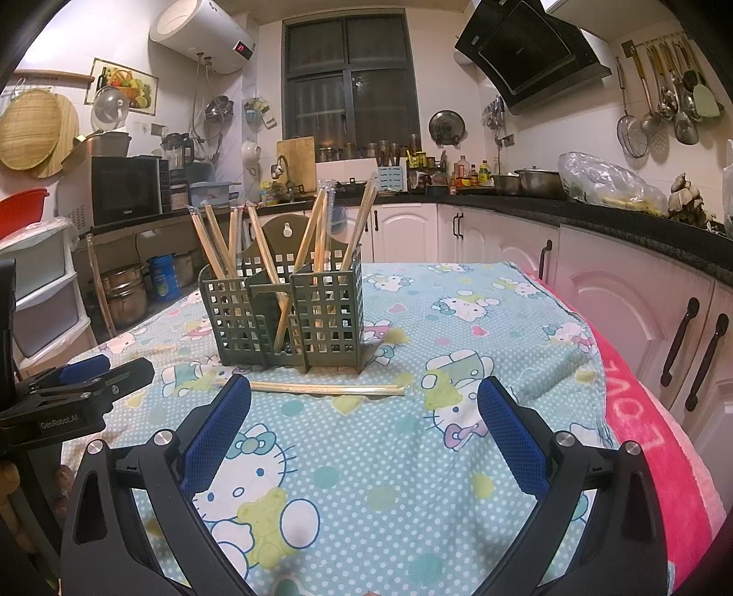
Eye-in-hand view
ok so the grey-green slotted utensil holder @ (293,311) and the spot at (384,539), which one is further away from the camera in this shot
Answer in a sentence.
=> Of the grey-green slotted utensil holder @ (293,311) and the spot at (384,539), the more remote from the camera is the grey-green slotted utensil holder @ (293,311).
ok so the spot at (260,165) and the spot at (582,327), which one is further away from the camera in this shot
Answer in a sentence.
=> Of the spot at (260,165) and the spot at (582,327), the more remote from the camera is the spot at (260,165).
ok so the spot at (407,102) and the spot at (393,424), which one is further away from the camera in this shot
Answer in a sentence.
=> Of the spot at (407,102) and the spot at (393,424), the more remote from the camera is the spot at (407,102).
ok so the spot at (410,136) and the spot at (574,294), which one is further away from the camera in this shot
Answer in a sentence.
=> Of the spot at (410,136) and the spot at (574,294), the more remote from the camera is the spot at (410,136).
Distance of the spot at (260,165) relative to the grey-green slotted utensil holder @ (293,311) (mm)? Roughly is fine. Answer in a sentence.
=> The estimated distance from the spot at (260,165) to the grey-green slotted utensil holder @ (293,311) is 2235 mm.
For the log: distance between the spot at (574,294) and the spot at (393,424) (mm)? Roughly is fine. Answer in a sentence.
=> Between the spot at (574,294) and the spot at (393,424), the distance is 474 mm.
